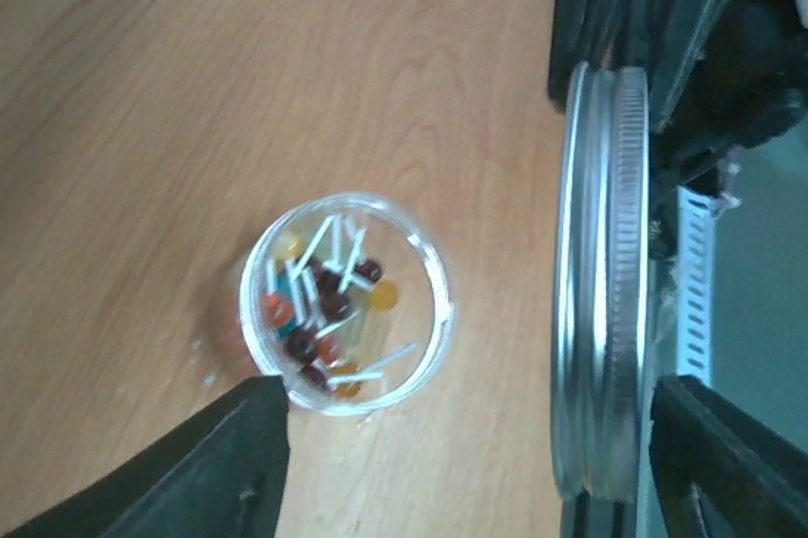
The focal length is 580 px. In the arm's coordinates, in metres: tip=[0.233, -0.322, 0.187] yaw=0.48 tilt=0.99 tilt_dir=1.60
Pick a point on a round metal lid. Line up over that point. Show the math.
Round metal lid: pixel (597, 341)
Going straight down, the gripper lands at: (470, 412)
Error right in the image ≈ 0.004 m
Error up in the image ≈ 0.008 m
Image right, in the arm's axes = (cos(yaw), sin(yaw)) = (cos(0.48), sin(0.48)) = (0.887, 0.462)
Image up, in the arm's axes = (-sin(yaw), cos(yaw)) = (-0.462, 0.887)
Move = error right × image right + error up × image up = 0.004 × (0.887, 0.462) + 0.008 × (-0.462, 0.887) = (0.000, 0.009) m
New position = tip + move = (0.233, -0.322) + (0.000, 0.009) = (0.233, -0.313) m
Length of the move = √(0.000² + 0.009²) = 0.009 m
Lined up to begin with (within 0.02 m)? 0.009 < 0.02, so yes
